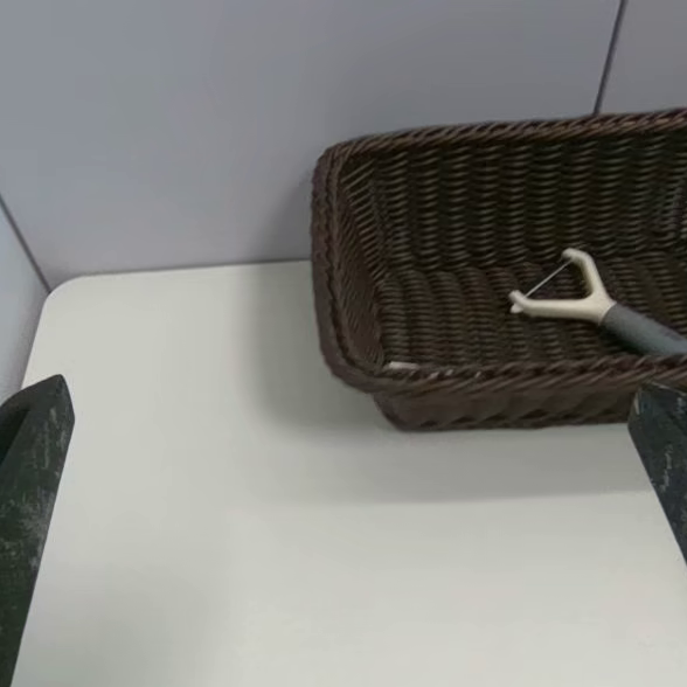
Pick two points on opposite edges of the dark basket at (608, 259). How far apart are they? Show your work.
True size ≈ 18.9 cm
Endpoints: (598, 117), (620, 420)
Size in pixels = √((620 − 598)² + (420 − 117)²) = 304 px
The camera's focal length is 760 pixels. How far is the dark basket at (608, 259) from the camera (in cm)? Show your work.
Depth = focal length × true size / size in pixels = 760 × 18.9 / 304 = 47.2 cm
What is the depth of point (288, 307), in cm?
55.0
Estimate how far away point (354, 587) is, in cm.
42.6
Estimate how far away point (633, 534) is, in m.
0.42
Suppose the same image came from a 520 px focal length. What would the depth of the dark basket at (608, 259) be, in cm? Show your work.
Depth = focal length × true size / size in pixels = 520 × 18.9 / 304 = 32.3 cm
